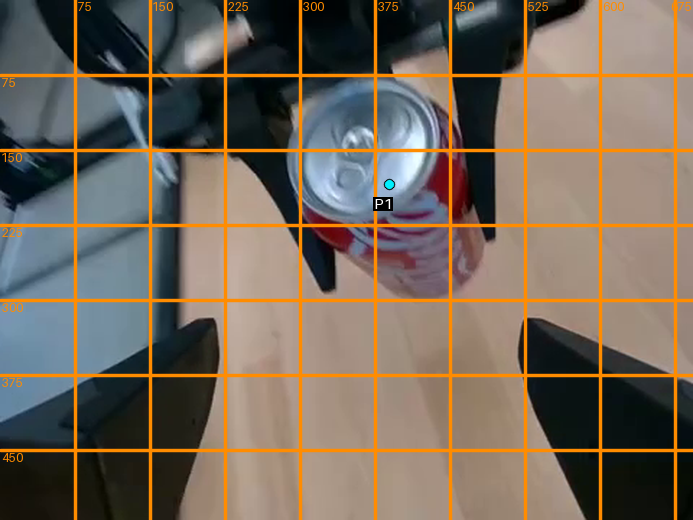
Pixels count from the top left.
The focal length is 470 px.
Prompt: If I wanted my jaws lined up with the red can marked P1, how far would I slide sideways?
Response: right 0.8 centimetres

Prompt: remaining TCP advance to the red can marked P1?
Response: 6.4 centimetres

